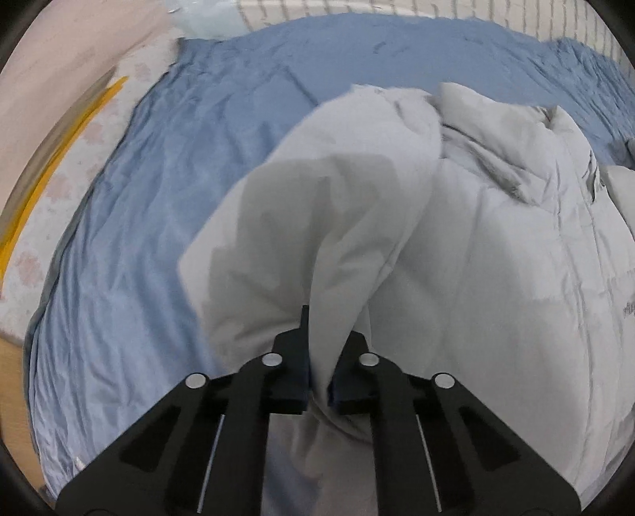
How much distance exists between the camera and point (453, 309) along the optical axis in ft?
0.406

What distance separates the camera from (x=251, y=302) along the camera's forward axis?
0.392ft

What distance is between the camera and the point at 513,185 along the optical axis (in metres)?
0.135

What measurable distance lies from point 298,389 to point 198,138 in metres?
0.404

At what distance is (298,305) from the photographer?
120 millimetres

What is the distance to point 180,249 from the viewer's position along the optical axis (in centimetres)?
23.5

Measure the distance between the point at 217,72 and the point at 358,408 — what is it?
0.762m

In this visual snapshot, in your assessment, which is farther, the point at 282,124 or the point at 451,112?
the point at 282,124

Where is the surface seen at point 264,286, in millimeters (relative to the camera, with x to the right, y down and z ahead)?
(-26, 14, 118)

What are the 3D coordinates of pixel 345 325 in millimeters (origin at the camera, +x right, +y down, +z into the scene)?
(11, 25, 91)

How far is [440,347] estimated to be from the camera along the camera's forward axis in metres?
0.118

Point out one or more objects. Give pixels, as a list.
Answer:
- blue bed sheet [139, 237]

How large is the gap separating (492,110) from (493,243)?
134mm

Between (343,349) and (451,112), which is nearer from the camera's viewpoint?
(343,349)

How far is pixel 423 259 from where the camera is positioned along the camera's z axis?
13.7cm

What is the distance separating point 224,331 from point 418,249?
0.122 meters

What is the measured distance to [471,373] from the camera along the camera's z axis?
105mm

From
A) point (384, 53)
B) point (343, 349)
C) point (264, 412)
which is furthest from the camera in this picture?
point (384, 53)
